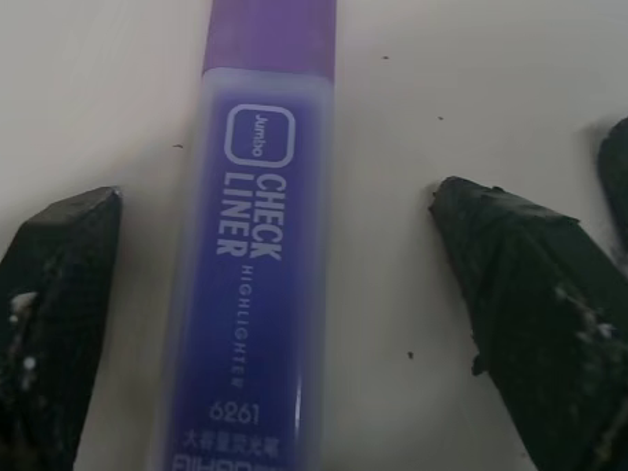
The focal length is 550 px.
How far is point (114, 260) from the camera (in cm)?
9.6
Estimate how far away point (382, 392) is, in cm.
9.4
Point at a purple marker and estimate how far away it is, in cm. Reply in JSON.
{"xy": [242, 400], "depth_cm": 8.0}
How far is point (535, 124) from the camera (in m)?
0.115
